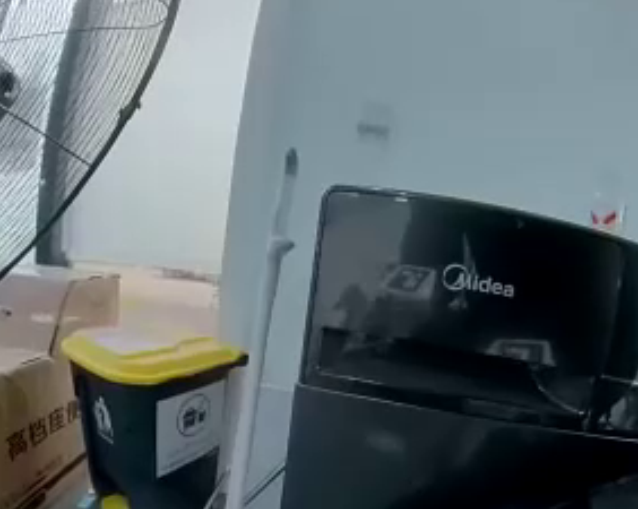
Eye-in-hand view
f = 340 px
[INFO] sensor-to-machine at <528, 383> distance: 0.20m
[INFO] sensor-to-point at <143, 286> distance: 1.39m
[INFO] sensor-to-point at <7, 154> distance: 1.46m
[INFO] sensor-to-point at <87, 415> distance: 0.76m
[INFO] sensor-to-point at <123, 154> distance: 1.43m
